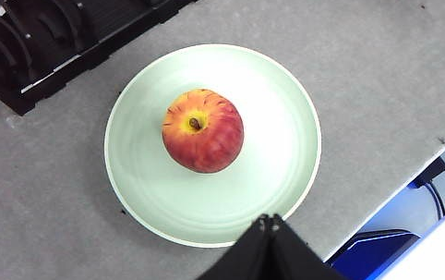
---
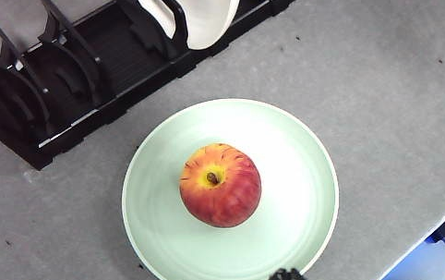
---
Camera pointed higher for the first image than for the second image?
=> no
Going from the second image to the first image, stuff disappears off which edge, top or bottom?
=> top
